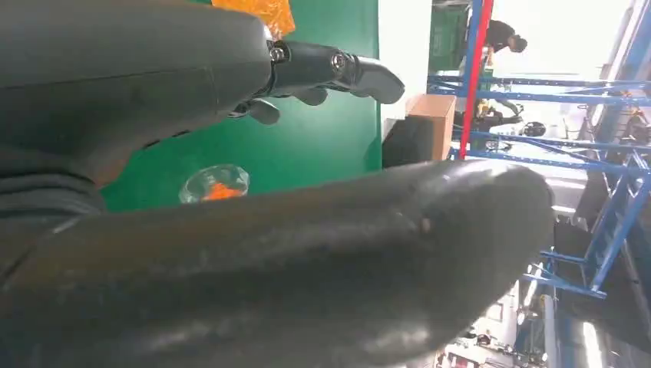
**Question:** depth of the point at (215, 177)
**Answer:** 29 cm

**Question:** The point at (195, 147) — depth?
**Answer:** 31 cm

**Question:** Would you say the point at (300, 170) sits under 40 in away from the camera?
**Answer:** yep

